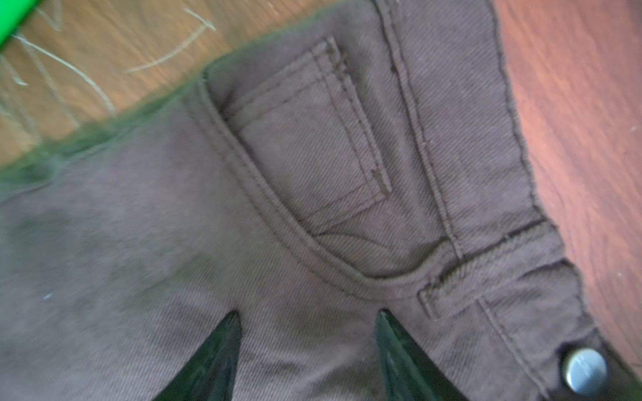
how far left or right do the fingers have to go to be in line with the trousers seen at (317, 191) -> right 0.1 centimetres
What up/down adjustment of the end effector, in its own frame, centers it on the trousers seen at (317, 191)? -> up 5.1 centimetres
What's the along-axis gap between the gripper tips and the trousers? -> 1.8 centimetres
